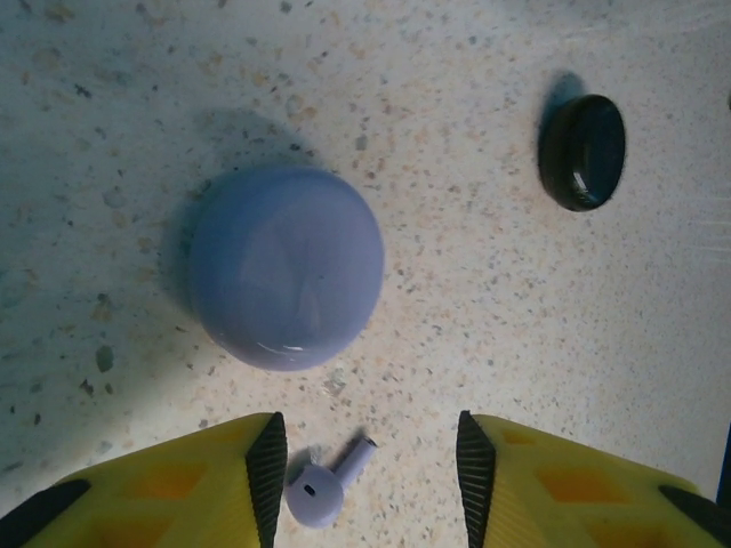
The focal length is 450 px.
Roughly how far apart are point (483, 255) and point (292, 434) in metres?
0.098

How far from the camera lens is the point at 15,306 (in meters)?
0.083

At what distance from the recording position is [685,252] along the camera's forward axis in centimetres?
34.5

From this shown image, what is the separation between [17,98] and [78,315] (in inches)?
1.63

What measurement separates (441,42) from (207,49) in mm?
79

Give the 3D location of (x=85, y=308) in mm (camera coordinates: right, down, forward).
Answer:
(-57, 7, 90)

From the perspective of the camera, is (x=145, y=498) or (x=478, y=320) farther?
(x=478, y=320)

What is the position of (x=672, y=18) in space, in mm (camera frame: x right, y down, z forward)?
(182, -151, 262)

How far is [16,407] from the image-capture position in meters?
0.085

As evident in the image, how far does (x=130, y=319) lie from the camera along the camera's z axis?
9.6 cm

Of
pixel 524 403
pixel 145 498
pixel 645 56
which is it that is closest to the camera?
pixel 145 498

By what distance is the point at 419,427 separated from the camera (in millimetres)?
164

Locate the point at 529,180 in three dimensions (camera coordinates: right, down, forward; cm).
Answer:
(6.9, -3.9, 18.8)

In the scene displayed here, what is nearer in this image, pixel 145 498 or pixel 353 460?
pixel 145 498

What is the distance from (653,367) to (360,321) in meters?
0.317

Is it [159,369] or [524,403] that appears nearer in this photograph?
[159,369]

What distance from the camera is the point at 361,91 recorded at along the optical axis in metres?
0.126

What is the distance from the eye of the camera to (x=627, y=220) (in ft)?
0.858

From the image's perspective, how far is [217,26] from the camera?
99mm

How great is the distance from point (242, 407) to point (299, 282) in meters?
0.041

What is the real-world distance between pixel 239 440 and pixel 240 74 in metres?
0.080

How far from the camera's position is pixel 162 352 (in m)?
0.101

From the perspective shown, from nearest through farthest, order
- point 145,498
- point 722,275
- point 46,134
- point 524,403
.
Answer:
1. point 145,498
2. point 46,134
3. point 524,403
4. point 722,275
